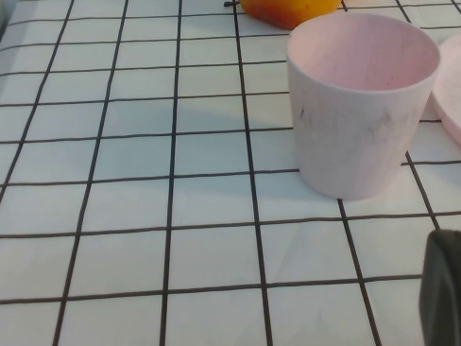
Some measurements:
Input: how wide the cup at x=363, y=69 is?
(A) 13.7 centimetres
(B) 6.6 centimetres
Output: B
